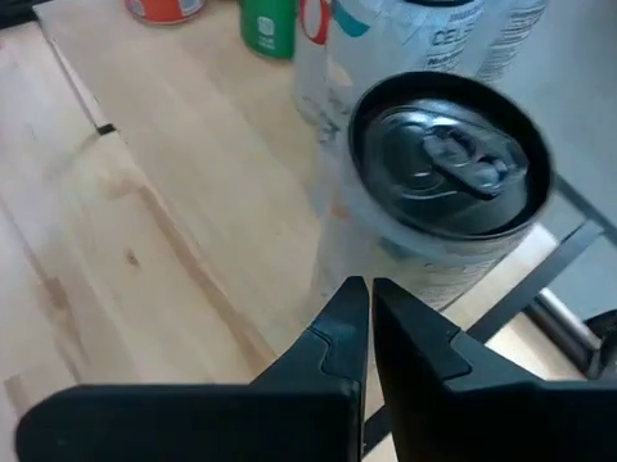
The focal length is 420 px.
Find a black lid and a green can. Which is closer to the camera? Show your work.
Black lid: pixel (450, 172), depth ≈ 10.7 cm
Green can: pixel (268, 36), depth ≈ 30.7 cm
Compare the depths: 10.7 < 30.7
Closer to the camera: black lid
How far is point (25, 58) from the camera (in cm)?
48.9
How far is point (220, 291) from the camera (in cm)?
38.6
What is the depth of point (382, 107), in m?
0.119
